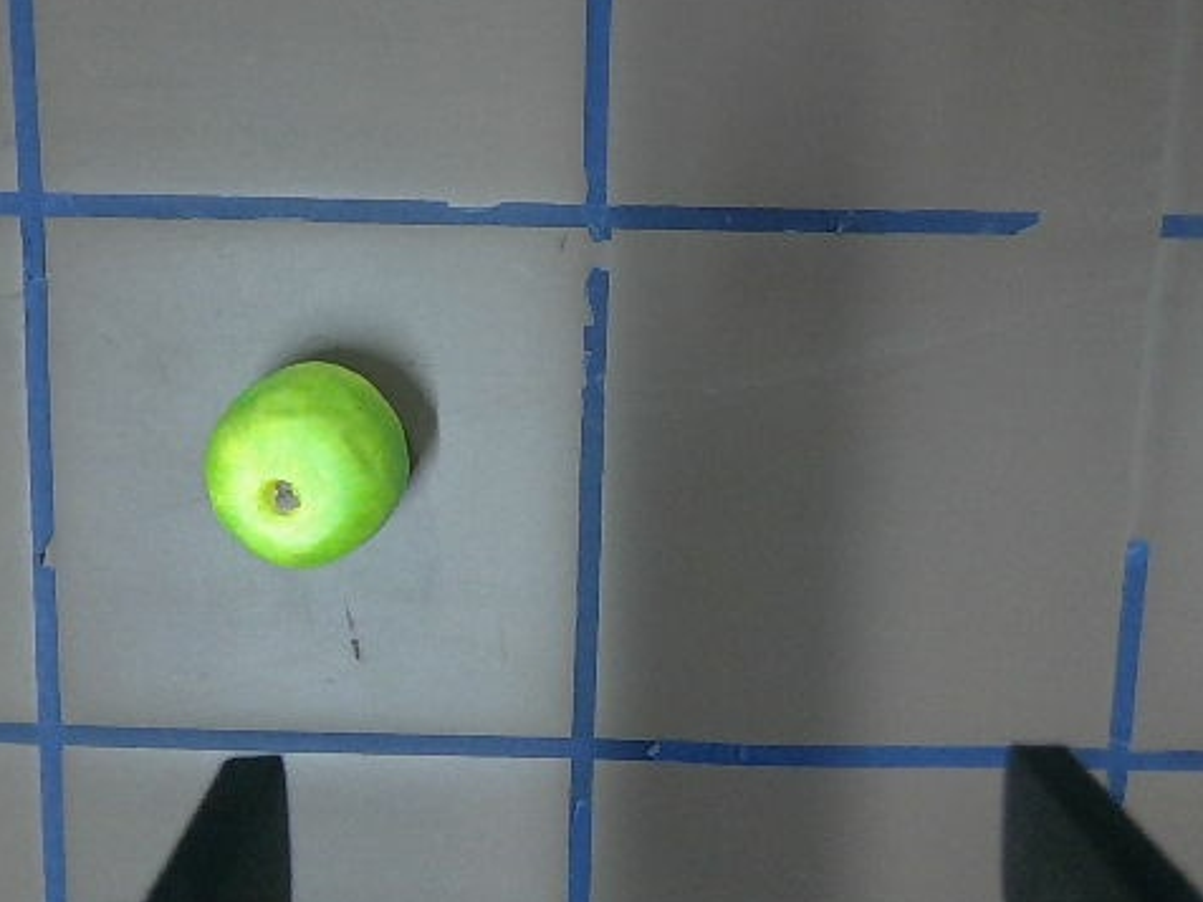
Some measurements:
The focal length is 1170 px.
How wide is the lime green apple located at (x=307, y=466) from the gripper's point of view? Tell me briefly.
I'd put it at 3 inches.
